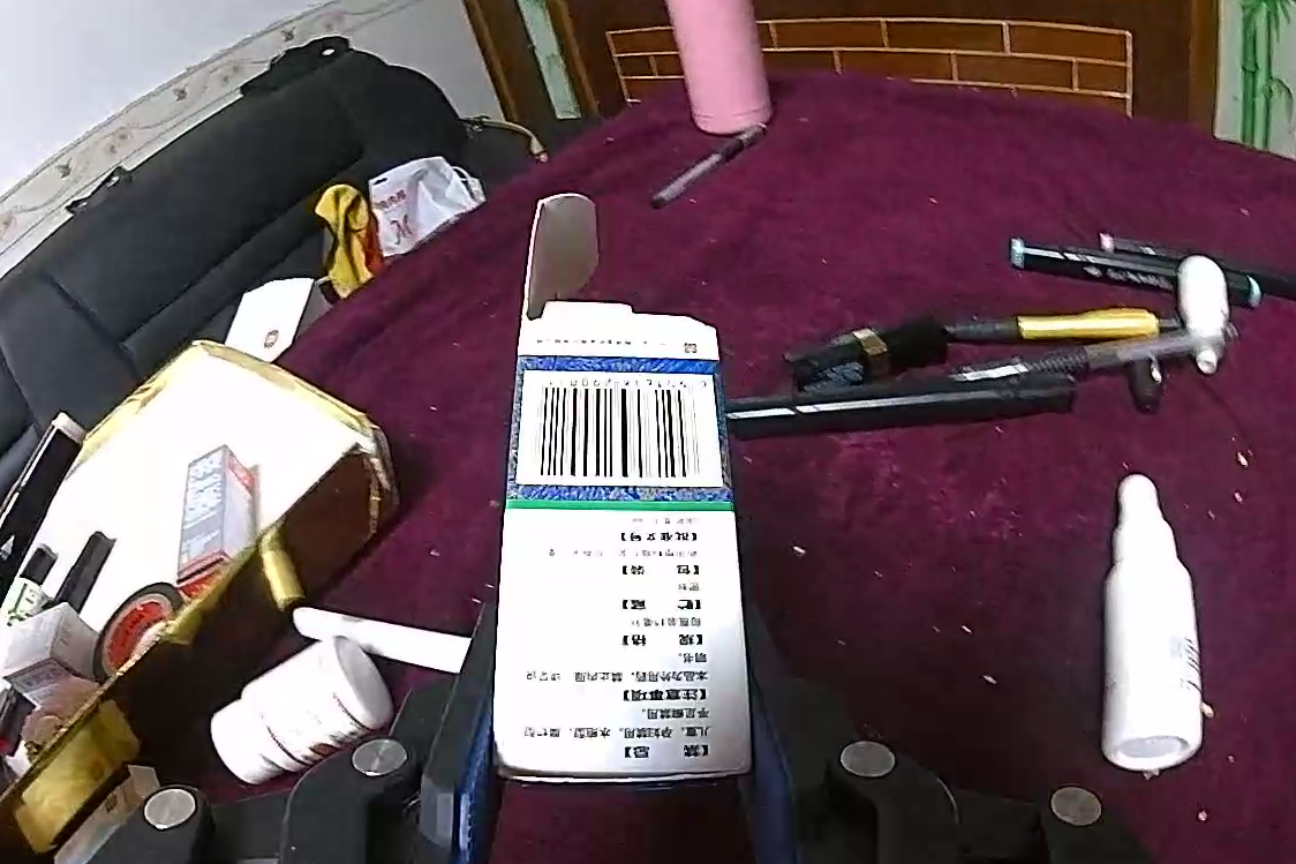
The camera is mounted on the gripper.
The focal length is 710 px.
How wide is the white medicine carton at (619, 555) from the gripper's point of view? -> About 3.4 cm
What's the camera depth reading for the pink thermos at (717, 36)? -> About 49.2 cm
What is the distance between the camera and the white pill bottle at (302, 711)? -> About 20.4 cm
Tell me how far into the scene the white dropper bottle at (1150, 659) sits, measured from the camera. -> About 14.6 cm
